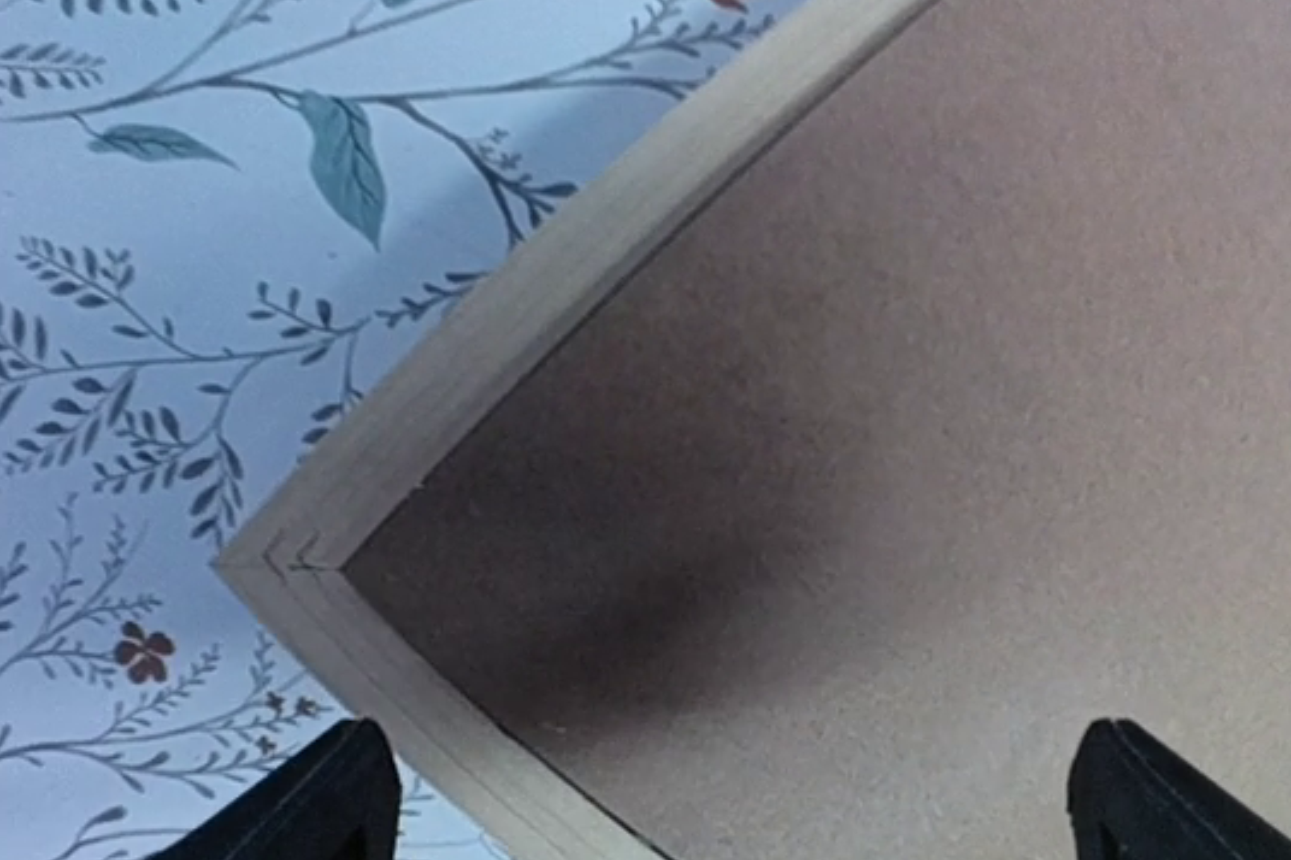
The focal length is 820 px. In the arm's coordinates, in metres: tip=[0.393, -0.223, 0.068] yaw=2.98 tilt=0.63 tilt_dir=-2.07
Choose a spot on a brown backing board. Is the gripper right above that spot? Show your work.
Brown backing board: at (1053, 398)
Going straight down, the gripper lands at: (677, 696)
Offset right in the picture: about 0.077 m
Offset up in the picture: about 0.053 m
Picture right, in the arm's axes = (cos(yaw), sin(yaw)) = (cos(2.98), sin(2.98)) = (-0.987, 0.161)
Picture up, in the arm's axes = (-sin(yaw), cos(yaw)) = (-0.161, -0.987)
Move = offset right * picture right + offset up * picture up = 0.077 * (-0.987, 0.161) + 0.053 * (-0.161, -0.987) = (-0.085, -0.040) m
Goal = tip + move = (0.393, -0.223) + (-0.085, -0.040) = (0.308, -0.263) m
Length of the move = sqrt((-0.085)^2 + (-0.040)^2) = 0.094 m
Lined up (within 0.02 m)? 0.094 >= 0.02, so no
